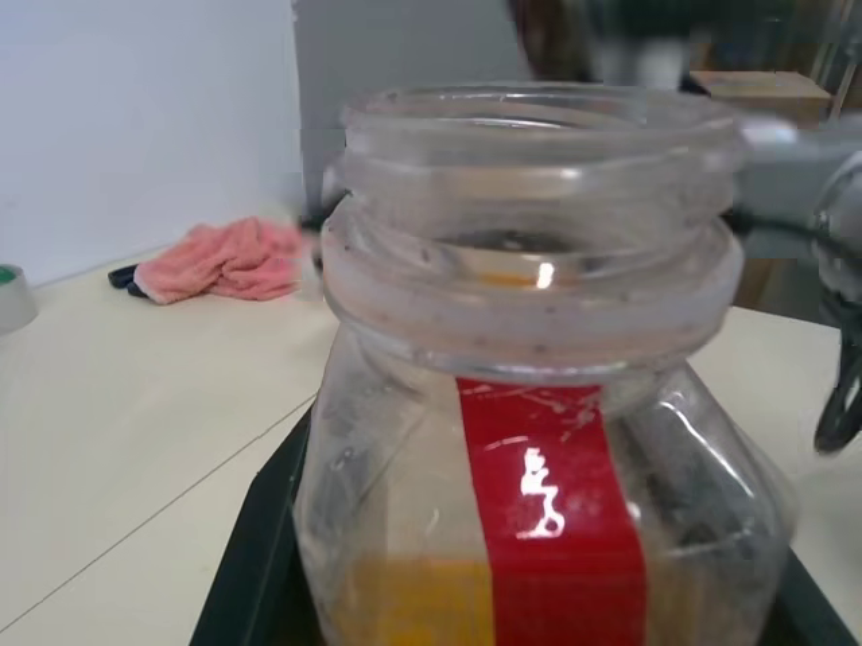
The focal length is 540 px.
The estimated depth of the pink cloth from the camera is 0.57 m.
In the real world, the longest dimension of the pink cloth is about 0.16 m.
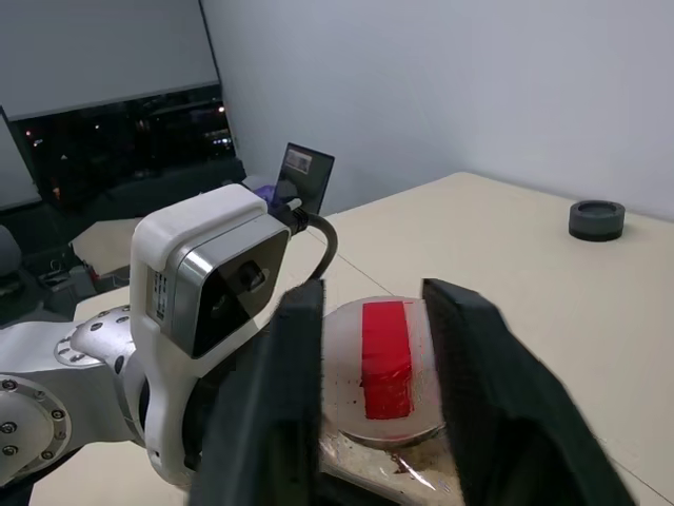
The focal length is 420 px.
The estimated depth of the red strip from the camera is 0.11 m.
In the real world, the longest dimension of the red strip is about 0.03 m.
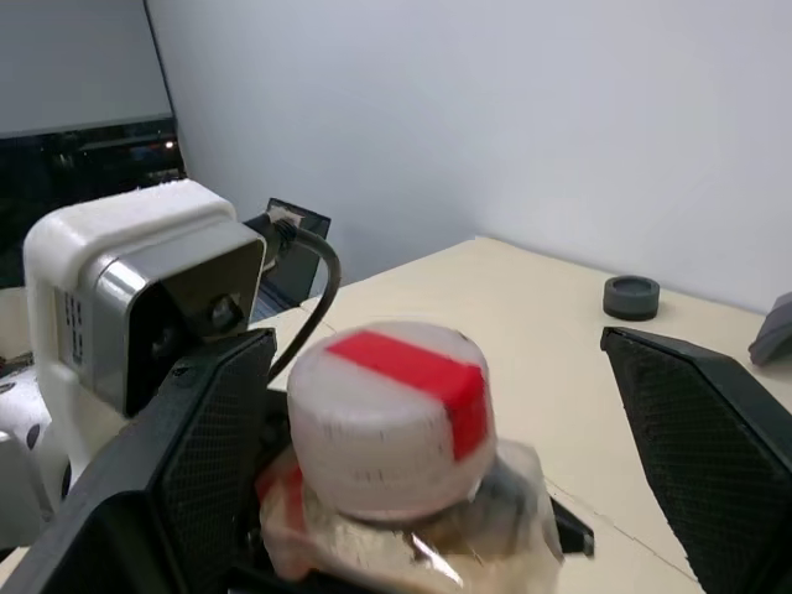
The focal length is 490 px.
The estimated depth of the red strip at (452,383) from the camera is 0.09 m.
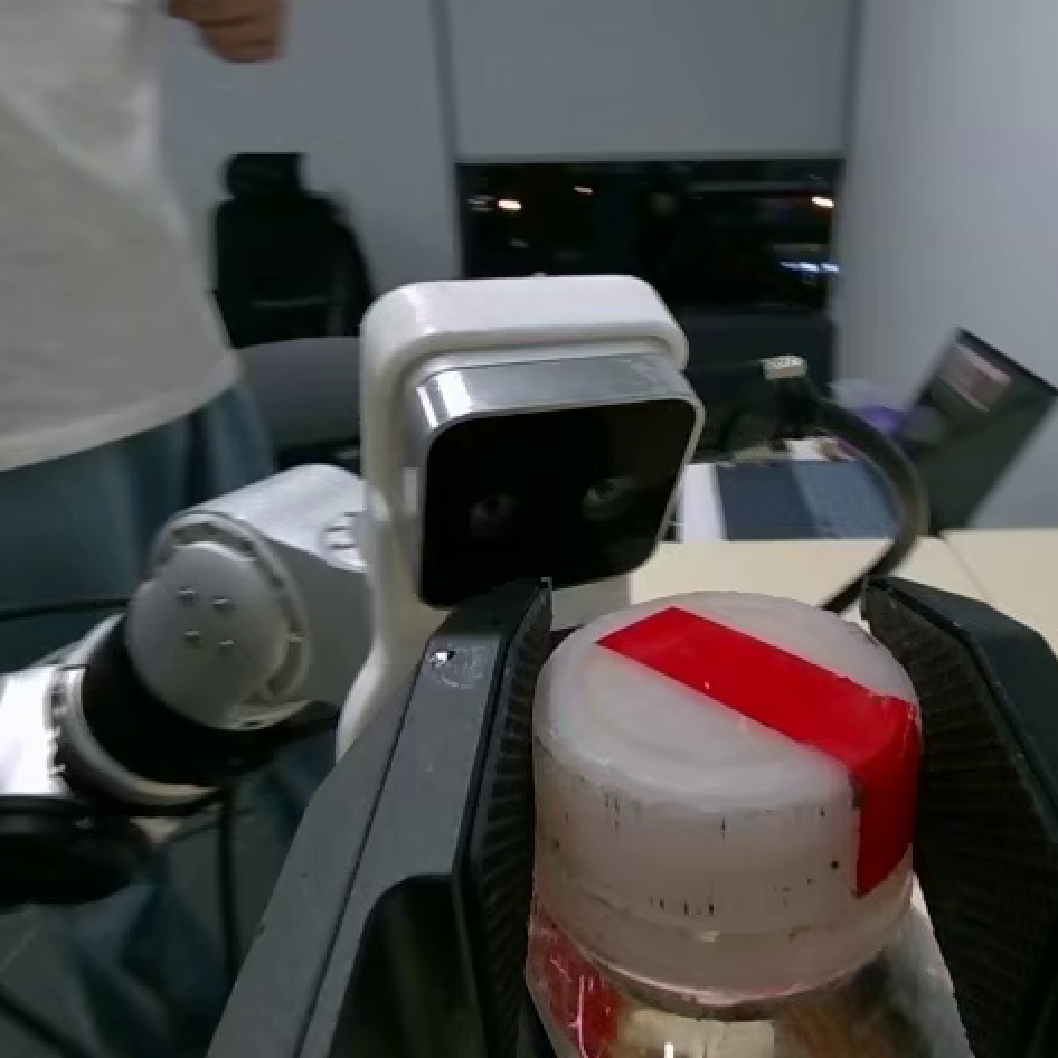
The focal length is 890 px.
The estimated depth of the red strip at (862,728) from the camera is 0.08 m.
